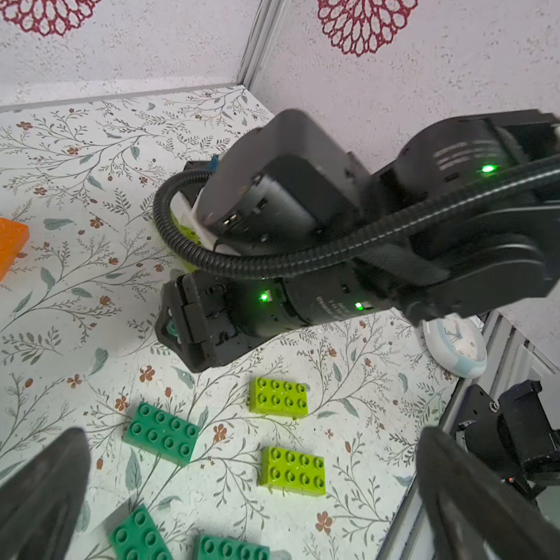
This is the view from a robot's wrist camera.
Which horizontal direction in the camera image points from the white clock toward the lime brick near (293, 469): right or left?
left

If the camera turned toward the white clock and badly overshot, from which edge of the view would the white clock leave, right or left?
left

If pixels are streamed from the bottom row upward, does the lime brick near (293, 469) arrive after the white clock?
no

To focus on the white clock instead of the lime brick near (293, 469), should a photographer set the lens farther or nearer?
farther

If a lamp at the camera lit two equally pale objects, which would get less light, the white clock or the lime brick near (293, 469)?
the white clock

